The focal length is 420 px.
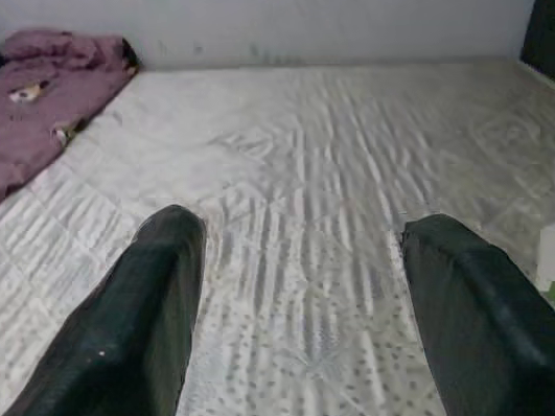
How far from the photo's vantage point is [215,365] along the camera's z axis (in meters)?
0.500

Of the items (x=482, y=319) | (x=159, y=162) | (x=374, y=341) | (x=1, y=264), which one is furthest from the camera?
(x=159, y=162)

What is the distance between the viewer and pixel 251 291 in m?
0.594

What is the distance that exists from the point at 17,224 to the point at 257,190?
0.435 metres

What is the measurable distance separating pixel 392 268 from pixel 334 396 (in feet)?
0.734

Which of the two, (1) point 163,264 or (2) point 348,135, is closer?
(1) point 163,264

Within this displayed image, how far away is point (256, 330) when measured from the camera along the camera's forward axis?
53.8 cm

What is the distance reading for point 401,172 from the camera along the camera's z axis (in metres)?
0.833

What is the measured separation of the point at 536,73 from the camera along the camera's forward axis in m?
1.223

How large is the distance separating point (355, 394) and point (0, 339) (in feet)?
1.496

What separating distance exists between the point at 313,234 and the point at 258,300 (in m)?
0.161

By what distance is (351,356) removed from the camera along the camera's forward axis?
0.503m

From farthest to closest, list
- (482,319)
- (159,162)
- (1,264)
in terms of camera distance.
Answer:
(159,162) > (1,264) > (482,319)

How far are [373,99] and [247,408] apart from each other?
2.909 feet

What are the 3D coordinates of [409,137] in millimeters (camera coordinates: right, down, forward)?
(290, -155, 948)

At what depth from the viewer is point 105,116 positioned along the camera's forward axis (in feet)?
3.691

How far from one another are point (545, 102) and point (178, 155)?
902mm

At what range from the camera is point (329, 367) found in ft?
1.614

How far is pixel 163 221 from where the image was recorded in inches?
3.42

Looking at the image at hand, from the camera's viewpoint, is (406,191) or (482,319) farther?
(406,191)

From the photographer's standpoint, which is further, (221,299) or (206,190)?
(206,190)

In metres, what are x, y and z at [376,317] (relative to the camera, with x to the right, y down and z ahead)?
(0.127, 0.141, 0.548)

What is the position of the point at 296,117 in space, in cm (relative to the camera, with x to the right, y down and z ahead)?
(4.6, -22.2, 105.8)
